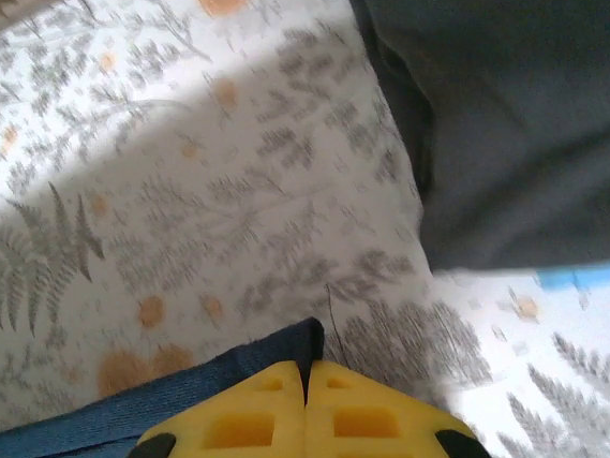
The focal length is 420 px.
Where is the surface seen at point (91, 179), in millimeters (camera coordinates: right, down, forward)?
(-146, -34, 282)

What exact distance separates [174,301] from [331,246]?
109 millimetres

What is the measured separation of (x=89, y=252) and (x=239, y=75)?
157 millimetres

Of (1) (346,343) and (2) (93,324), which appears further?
(2) (93,324)

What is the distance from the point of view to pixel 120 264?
0.277 meters

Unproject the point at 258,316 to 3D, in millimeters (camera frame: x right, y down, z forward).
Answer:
(-27, 52, 250)

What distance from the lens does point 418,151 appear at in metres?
0.213

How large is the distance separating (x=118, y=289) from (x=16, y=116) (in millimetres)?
152

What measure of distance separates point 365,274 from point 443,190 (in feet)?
0.250

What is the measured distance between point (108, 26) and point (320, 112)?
0.530 feet

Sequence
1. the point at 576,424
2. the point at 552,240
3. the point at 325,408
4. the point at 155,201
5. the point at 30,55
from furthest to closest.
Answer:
the point at 30,55
the point at 155,201
the point at 576,424
the point at 552,240
the point at 325,408

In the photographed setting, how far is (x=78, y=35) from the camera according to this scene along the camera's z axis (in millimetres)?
282

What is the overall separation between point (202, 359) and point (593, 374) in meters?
0.212

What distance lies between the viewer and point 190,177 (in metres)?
0.260

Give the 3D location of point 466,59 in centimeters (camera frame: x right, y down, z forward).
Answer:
(6.0, -6.3, 15.4)

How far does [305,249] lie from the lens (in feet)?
0.789

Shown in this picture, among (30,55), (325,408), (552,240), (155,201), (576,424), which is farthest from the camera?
(30,55)

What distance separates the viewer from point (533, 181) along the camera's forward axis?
16.0 centimetres

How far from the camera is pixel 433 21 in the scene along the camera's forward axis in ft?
0.513

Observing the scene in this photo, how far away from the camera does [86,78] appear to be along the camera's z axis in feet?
0.923

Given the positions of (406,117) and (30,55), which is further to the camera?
(30,55)

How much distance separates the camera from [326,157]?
0.773ft

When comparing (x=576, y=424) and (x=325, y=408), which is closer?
(x=325, y=408)
